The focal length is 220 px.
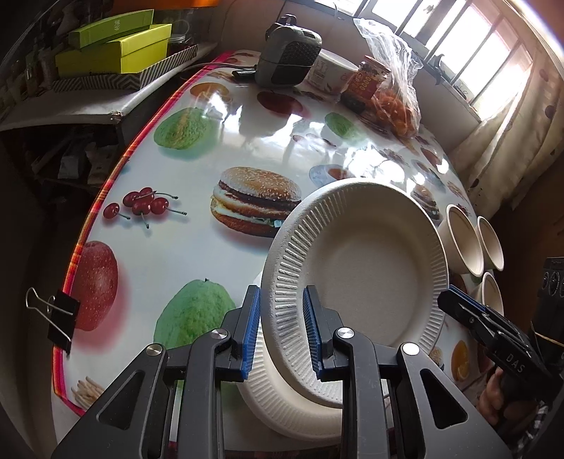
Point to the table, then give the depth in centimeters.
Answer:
[176,247], 17.0 centimeters

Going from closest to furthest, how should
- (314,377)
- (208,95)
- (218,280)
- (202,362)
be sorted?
(202,362) < (314,377) < (218,280) < (208,95)

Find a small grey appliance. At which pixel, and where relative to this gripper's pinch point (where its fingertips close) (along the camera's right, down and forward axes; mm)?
(289, 53), offset (15, -344, 138)

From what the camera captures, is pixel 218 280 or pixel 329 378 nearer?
pixel 329 378

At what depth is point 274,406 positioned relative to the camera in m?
0.12

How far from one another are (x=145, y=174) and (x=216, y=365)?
8.00 inches

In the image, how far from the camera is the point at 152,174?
19.1 centimetres

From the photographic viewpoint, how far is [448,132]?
23.95 inches

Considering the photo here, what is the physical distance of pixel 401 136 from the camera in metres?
0.45

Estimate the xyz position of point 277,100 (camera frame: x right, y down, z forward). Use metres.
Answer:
(-0.006, -0.238, 0.324)

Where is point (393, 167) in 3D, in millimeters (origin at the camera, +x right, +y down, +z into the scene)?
(208, -128, 344)

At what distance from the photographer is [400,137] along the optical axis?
17.45 inches

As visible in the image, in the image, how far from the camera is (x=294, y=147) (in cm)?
27.4

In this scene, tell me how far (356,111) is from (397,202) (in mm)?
375

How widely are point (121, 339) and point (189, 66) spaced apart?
562 mm

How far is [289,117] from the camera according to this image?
1.007 ft

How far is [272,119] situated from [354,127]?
0.18 metres

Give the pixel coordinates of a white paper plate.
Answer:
[370, 275]

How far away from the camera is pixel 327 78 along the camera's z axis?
38.4 cm

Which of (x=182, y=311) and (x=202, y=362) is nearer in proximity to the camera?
(x=202, y=362)

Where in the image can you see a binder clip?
[60,318]
